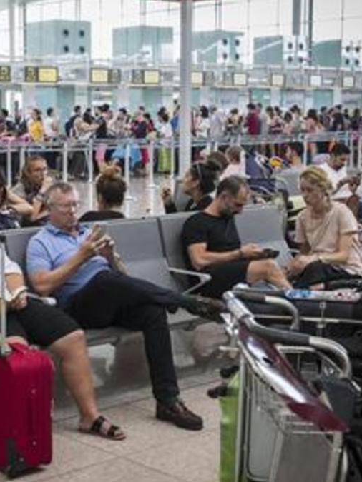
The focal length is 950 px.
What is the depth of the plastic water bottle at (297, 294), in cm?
380.9
